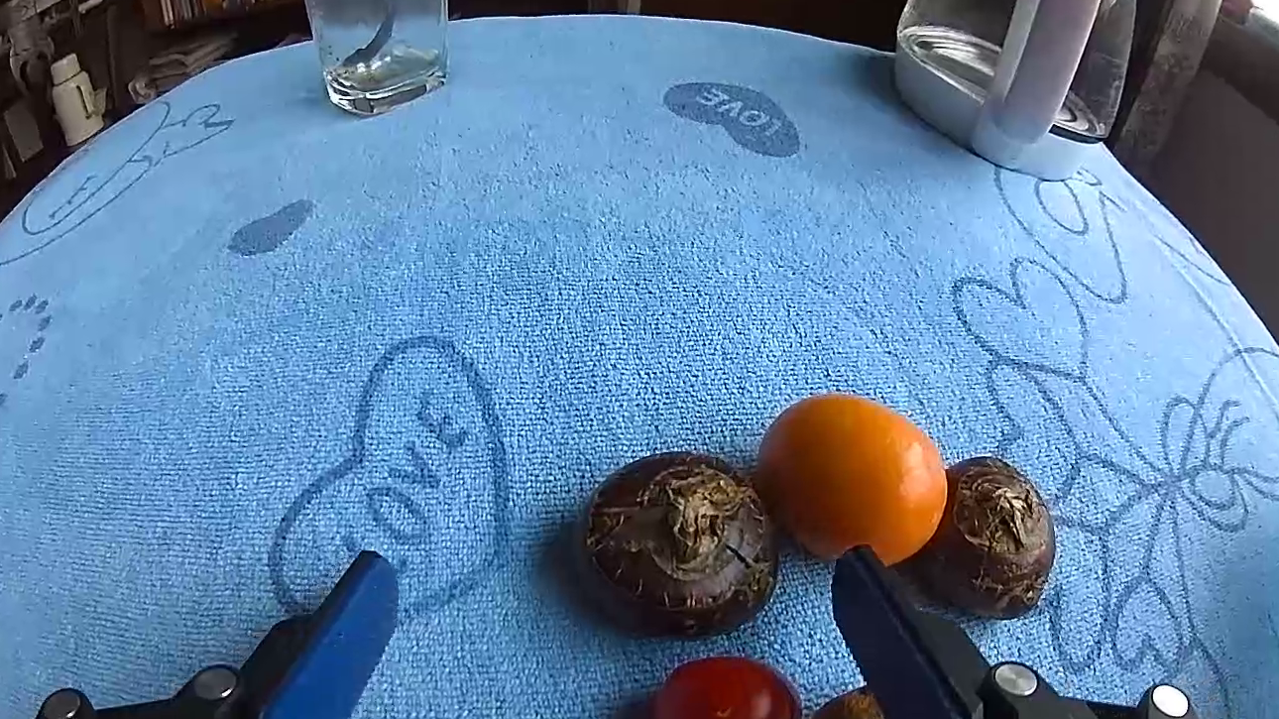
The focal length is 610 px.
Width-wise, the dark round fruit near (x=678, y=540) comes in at 3.8 cm.
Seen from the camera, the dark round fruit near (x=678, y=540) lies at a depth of 11.0 cm.
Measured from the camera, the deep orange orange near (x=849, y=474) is 11.6 cm away.
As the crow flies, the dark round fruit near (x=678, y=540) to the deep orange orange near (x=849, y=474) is 3.7 cm.
